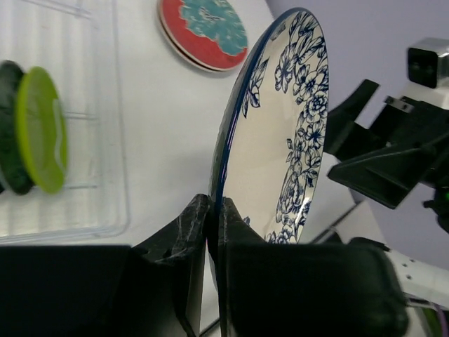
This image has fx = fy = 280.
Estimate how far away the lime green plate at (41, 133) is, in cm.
30.0
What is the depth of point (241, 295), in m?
0.031
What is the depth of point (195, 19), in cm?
60.2
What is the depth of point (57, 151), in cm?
33.6
